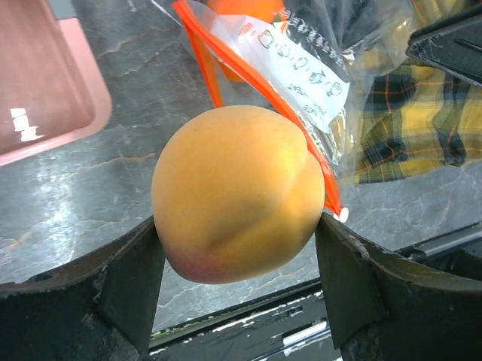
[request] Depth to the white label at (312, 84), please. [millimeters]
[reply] 229 millimeters
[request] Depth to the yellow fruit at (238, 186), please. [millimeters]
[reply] 109 millimeters
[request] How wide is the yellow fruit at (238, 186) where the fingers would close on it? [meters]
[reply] 0.073 meters
